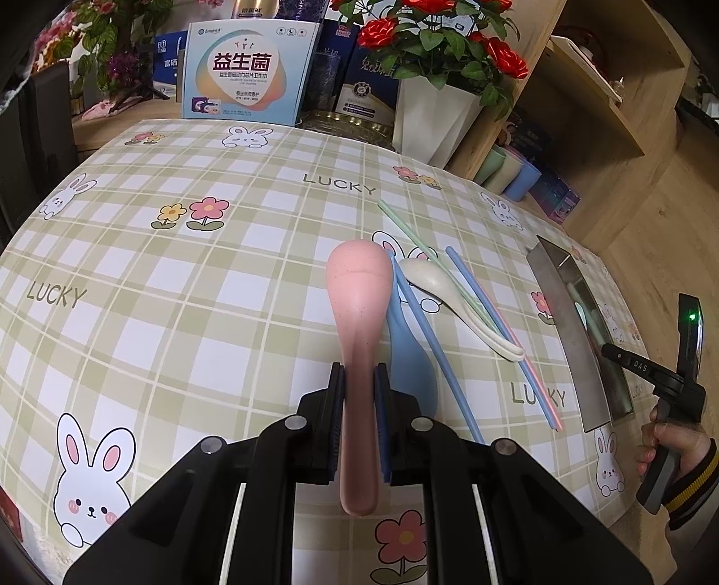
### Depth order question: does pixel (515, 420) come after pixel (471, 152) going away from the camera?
no

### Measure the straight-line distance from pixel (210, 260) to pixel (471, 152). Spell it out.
fifty centimetres

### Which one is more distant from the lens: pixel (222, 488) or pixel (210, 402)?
pixel (210, 402)

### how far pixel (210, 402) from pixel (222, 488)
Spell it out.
eleven centimetres

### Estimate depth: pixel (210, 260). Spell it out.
twenty centimetres

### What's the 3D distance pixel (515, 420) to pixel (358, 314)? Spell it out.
seventeen centimetres

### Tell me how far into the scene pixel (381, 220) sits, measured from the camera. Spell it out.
thirty centimetres

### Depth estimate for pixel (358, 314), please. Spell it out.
fourteen centimetres

